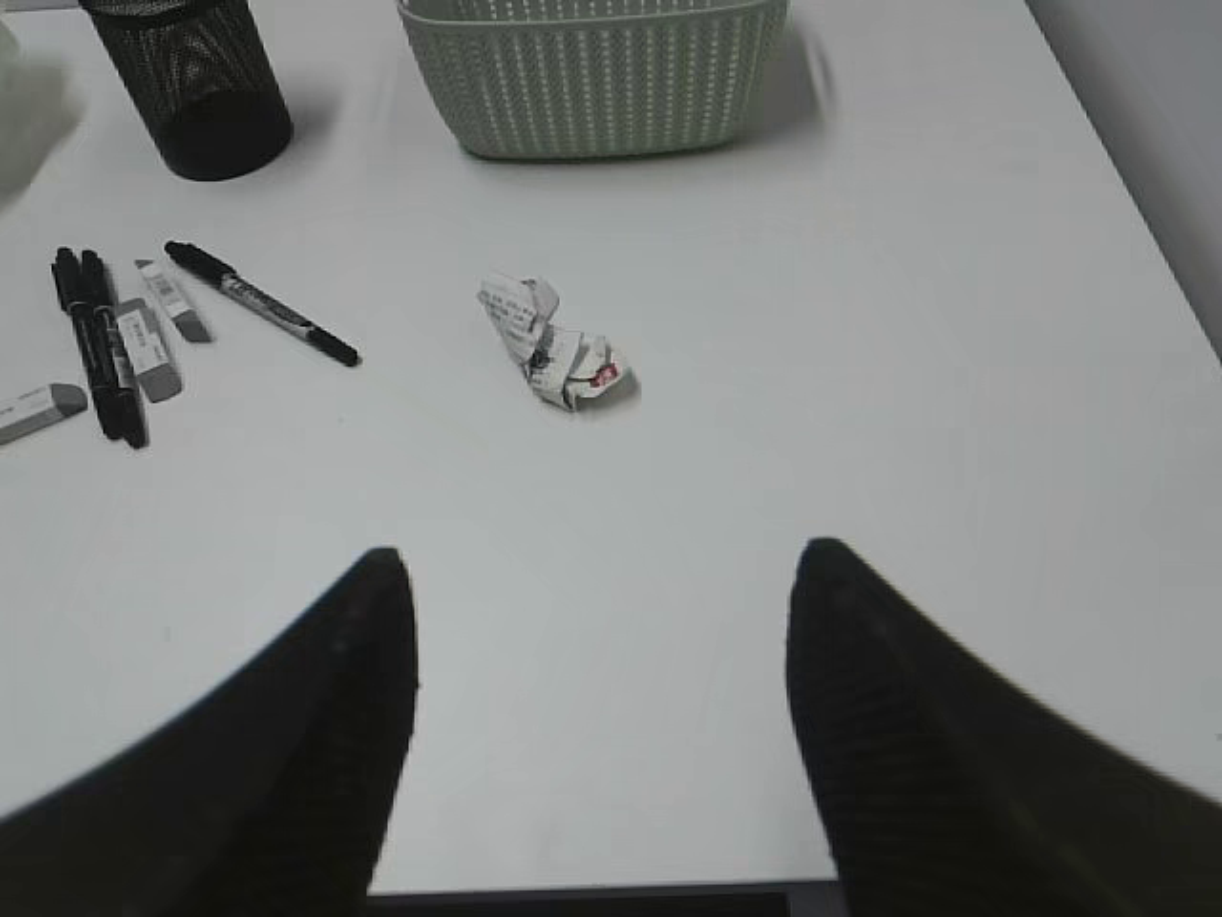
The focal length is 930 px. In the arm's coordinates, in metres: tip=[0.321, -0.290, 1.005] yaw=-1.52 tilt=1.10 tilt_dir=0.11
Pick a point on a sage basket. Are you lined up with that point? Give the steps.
Sage basket: at (594, 79)
Spot straight below the gripper: below the image
Gap right in the image ≈ -0.015 m
Gap up in the image ≈ 0.375 m
Image right, in the arm's axes = (cos(yaw), sin(yaw)) = (cos(-1.52), sin(-1.52)) = (0.051, -0.999)
Image up, in the arm's axes = (-sin(yaw), cos(yaw)) = (0.999, 0.051)
Move = gap right × image right + gap up × image up = -0.015 × (0.051, -0.999) + 0.375 × (0.999, 0.051) = (0.374, 0.034) m
Goal = tip + move = (0.321, -0.290) + (0.374, 0.034) = (0.695, -0.256) m
Length of the move = √(0.374² + 0.034²) = 0.376 m
Lined up (within 0.02 m)? 0.376 ≥ 0.02, so no
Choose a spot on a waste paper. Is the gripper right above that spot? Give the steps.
Waste paper: at (556, 344)
Spot straight below the gripper: below the image
Gap right in the image ≈ -0.039 m
Gap up in the image ≈ 0.237 m
Image right, in the arm's axes = (cos(yaw), sin(yaw)) = (cos(-1.52), sin(-1.52)) = (0.051, -0.999)
Image up, in the arm's axes = (-sin(yaw), cos(yaw)) = (0.999, 0.051)
Move = gap right × image right + gap up × image up = -0.039 × (0.051, -0.999) + 0.237 × (0.999, 0.051) = (0.235, 0.051) m
Goal = tip + move = (0.321, -0.290) + (0.235, 0.051) = (0.556, -0.239) m
Length of the move = √(0.235² + 0.051²) = 0.240 m
Lined up (within 0.02 m)? 0.240 ≥ 0.02, so no
